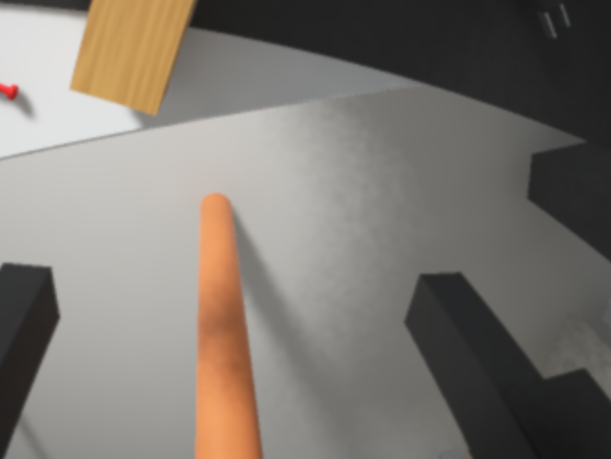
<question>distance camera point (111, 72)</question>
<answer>It's 125 millimetres away.</answer>
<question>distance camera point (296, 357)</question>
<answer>It's 1553 millimetres away.</answer>
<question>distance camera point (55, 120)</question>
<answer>It's 173 millimetres away.</answer>
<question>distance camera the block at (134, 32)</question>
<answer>It's 121 millimetres away.</answer>
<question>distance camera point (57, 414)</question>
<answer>It's 1513 millimetres away.</answer>
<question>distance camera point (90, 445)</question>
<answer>It's 1640 millimetres away.</answer>
